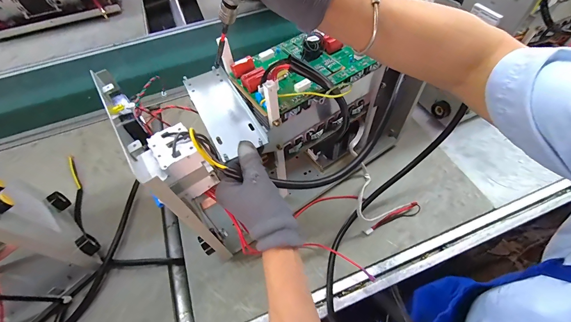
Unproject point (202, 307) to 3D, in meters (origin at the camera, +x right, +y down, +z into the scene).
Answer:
(-0.141, 0.250, 0.447)

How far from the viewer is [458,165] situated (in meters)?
0.572

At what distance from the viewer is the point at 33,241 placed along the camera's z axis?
0.359m

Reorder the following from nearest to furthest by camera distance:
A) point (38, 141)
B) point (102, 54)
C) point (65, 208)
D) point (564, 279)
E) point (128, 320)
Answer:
point (564, 279) < point (128, 320) < point (65, 208) < point (38, 141) < point (102, 54)

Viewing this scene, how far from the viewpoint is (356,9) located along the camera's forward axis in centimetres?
24.2

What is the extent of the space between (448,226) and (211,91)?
0.493 meters

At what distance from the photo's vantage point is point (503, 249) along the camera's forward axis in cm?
80.9

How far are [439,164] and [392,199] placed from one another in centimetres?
14.7

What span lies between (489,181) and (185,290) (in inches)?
25.45

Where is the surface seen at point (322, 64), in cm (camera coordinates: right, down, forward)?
(5.4, -14.0, 38.0)

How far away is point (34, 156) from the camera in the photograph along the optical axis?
0.655 meters

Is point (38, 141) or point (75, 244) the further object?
point (38, 141)

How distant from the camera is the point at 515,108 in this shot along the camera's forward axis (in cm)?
23.5

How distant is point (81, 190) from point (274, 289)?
0.543 metres

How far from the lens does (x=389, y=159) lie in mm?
622

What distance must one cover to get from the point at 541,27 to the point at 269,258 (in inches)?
26.28

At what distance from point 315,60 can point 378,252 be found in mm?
356

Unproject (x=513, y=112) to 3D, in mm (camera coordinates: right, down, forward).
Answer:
(209, -44, 239)

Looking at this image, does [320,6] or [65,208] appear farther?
[65,208]

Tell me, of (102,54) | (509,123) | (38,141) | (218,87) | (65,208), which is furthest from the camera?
(102,54)

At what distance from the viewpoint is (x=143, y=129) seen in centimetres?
33.1

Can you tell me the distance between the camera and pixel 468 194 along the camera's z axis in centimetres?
53.0

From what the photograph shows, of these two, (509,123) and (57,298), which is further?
(57,298)
